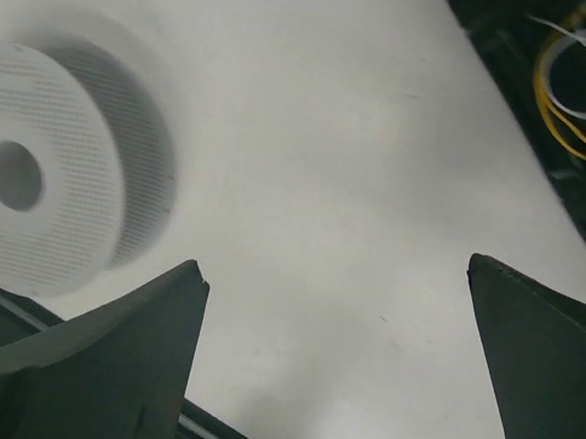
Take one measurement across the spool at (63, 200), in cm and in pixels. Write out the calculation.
Actual size: about 20.7 cm
Edges: (63, 45), (63, 293)
Size in the image = 293 - 45 = 248 px
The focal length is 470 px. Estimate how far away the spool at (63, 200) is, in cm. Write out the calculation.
Depth = focal length * actual size / size in the image = 470 * 20.7 / 248 = 39.2 cm
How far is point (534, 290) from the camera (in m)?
0.110
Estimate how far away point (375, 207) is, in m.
0.357
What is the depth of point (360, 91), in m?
0.340
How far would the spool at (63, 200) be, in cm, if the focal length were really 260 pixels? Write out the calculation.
Depth = focal length * actual size / size in the image = 260 * 20.7 / 248 = 21.7 cm
